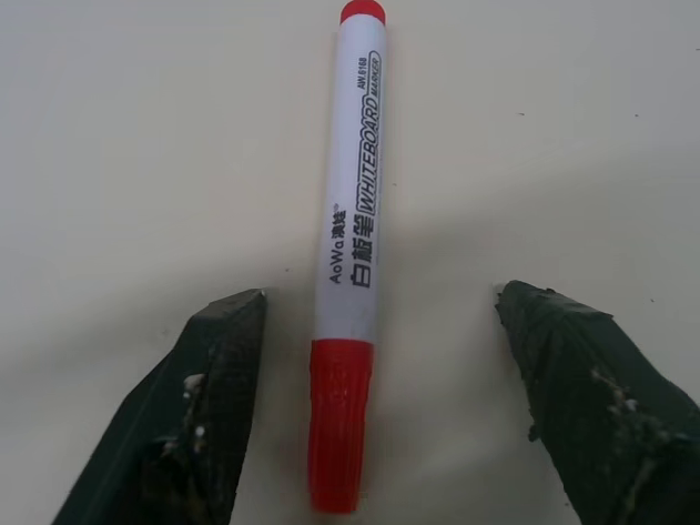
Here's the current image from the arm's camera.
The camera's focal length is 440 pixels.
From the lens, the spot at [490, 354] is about 10 cm away.
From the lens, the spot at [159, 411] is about 6 cm away.
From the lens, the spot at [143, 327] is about 11 cm away.
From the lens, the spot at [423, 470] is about 9 cm away.
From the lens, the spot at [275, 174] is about 12 cm away.
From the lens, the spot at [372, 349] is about 10 cm away.
